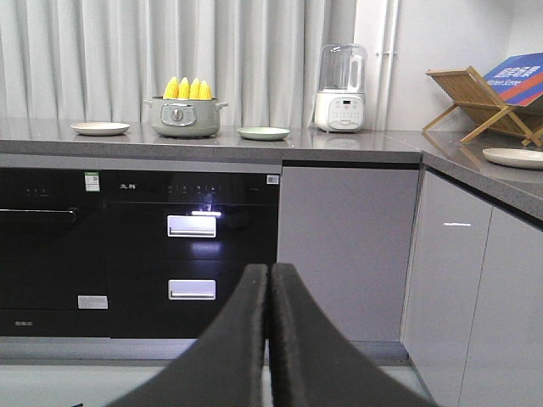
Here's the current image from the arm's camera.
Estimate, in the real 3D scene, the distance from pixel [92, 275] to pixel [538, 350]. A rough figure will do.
4 feet
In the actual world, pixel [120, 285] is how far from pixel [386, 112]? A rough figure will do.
4 feet
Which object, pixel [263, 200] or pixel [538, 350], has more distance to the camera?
Pixel [263, 200]
